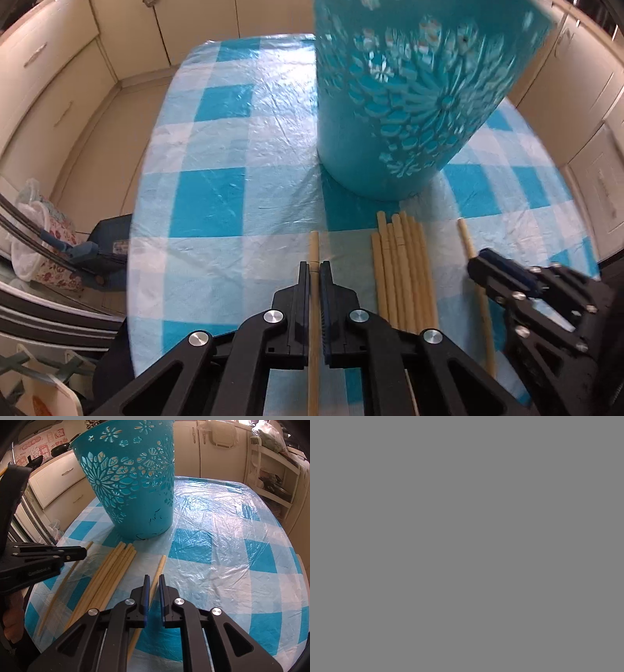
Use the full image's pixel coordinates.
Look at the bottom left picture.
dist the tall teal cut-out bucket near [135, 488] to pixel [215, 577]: 128 mm.
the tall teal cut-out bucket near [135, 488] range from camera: 107 mm.
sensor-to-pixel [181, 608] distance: 72 mm.
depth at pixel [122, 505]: 123 mm.
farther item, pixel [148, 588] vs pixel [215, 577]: Pixel [215, 577].
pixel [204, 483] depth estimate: 266 mm.
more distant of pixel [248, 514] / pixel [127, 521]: Pixel [248, 514].
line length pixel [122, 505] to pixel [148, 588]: 91 mm.
